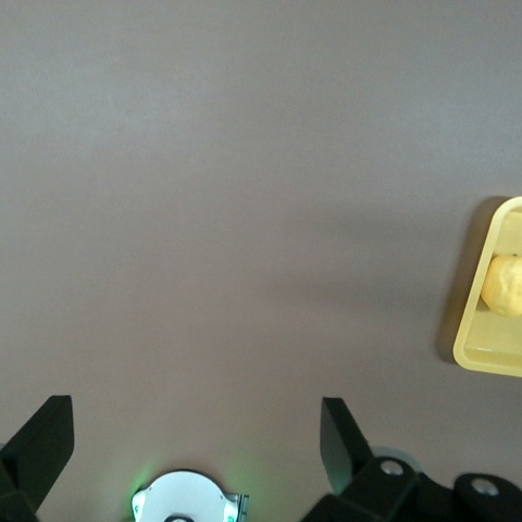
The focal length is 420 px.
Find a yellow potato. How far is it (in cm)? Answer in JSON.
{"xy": [509, 287], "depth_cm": 55.0}
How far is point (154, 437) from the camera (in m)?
0.677
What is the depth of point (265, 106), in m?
0.546
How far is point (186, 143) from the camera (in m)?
0.564
